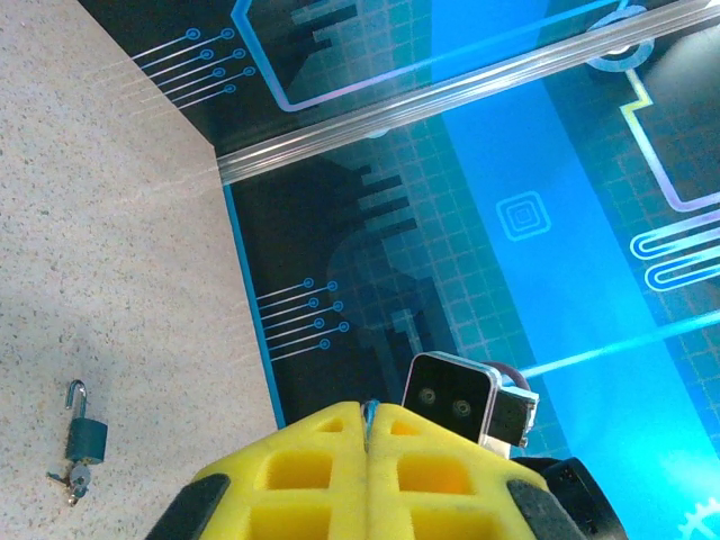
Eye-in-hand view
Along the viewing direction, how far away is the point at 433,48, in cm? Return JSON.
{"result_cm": 70.3}
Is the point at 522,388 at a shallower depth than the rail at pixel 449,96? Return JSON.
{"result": true}
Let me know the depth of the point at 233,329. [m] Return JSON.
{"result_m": 0.606}
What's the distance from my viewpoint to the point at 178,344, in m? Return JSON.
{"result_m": 0.448}
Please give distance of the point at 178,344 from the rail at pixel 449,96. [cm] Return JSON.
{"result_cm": 62.2}
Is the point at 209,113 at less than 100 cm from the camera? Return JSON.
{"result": true}
